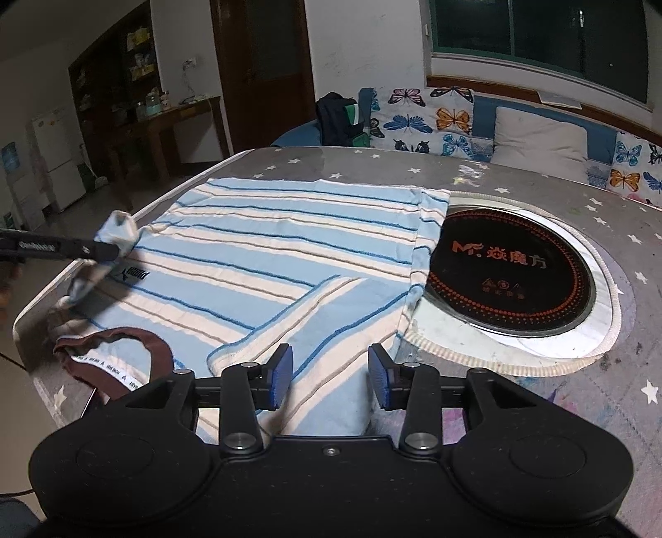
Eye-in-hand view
The point at (x=326, y=488) lies at roughly 5 centimeters from the camera.
In this image, the point at (x=291, y=22) is behind the point at (x=422, y=388) by roughly 197 centimeters.
Of the point at (x=144, y=192) and the point at (x=389, y=383), the one farther from the camera is the point at (x=144, y=192).
distance from the point at (x=422, y=388) to the point at (x=223, y=56) is roughly 329 centimeters
From the viewpoint of this photo, the point at (x=223, y=56) is 228 centimeters away.
